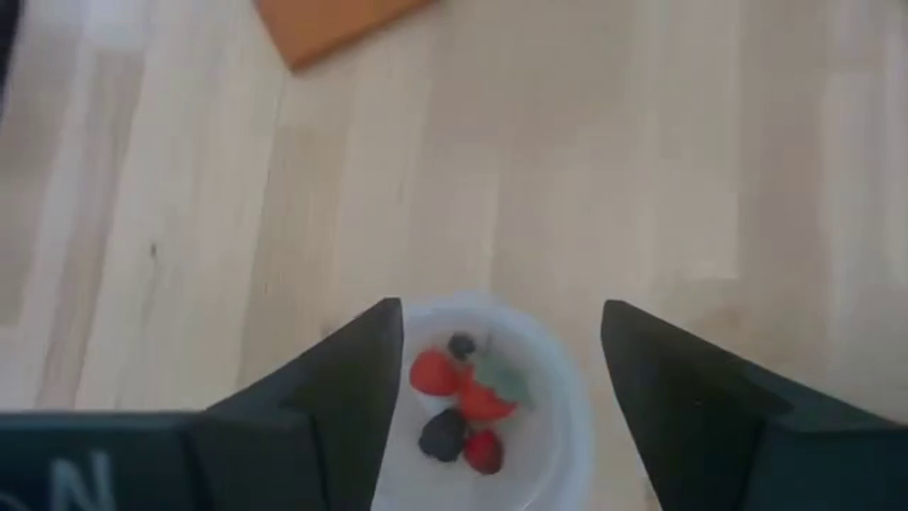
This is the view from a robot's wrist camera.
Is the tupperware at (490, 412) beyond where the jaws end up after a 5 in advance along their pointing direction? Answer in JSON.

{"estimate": false}

